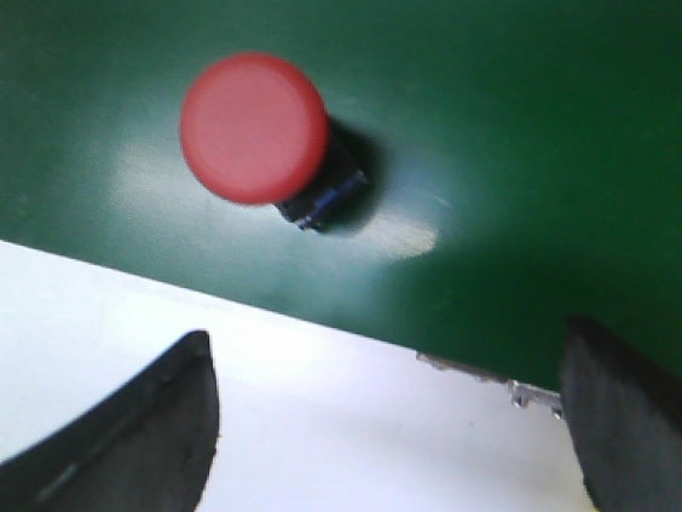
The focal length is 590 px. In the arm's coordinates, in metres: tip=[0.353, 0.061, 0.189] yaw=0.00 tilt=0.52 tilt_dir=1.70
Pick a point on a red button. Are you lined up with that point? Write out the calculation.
Red button: at (254, 121)
Going straight down, the gripper lands at: (418, 338)
Offset right in the picture ≈ -0.035 m
Offset up in the picture ≈ 0.058 m
Picture right, in the arm's axes = (cos(yaw), sin(yaw)) = (cos(0.00), sin(0.00)) = (1.000, 0.000)
Picture up, in the arm's axes = (-sin(yaw), cos(yaw)) = (0.000, 1.000)
Move = offset right × picture right + offset up × picture up = -0.035 × (1.000, 0.000) + 0.058 × (0.000, 1.000) = (-0.035, 0.058) m
Target = tip + move = (0.353, 0.061) + (-0.035, 0.058) = (0.318, 0.119) m
Length of the move = √((-0.035)² + 0.058²) = 0.068 m
Lined up (within 0.02 m)? 0.068 ≥ 0.02, so no
